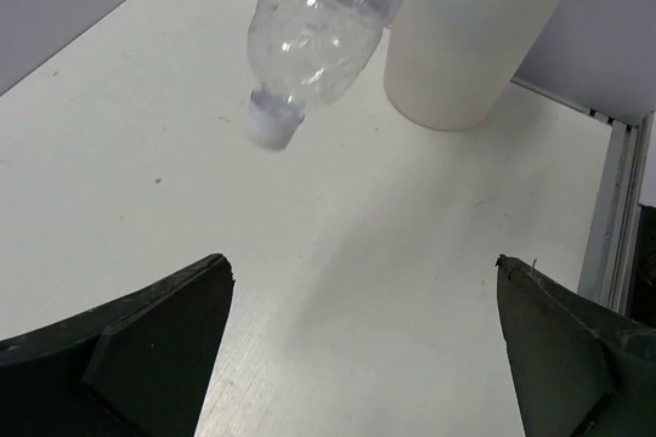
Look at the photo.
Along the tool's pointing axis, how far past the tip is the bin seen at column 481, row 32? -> 0.365 m.
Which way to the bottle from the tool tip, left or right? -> Left.
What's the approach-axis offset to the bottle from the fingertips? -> 0.135 m.
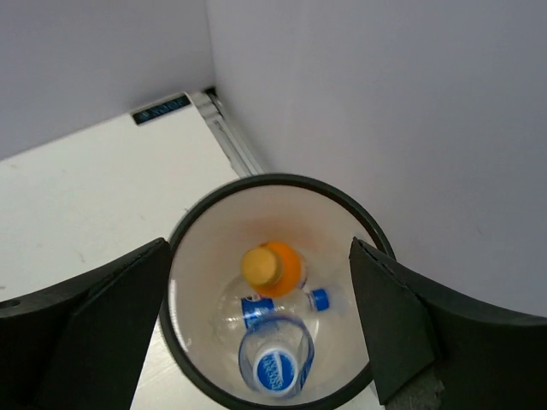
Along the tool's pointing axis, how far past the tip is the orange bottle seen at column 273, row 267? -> 0.103 m.
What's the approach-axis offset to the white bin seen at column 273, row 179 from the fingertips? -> 0.136 m.
